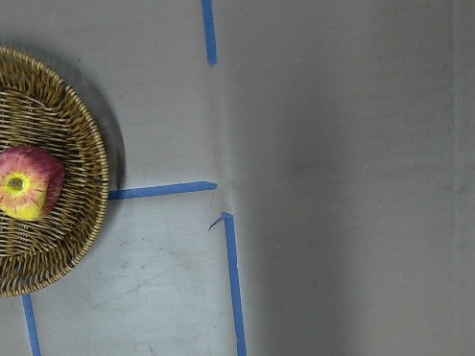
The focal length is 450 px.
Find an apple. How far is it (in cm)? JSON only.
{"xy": [25, 179], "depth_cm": 41.5}
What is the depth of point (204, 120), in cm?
46.2
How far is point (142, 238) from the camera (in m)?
0.49
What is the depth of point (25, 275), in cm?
47.9
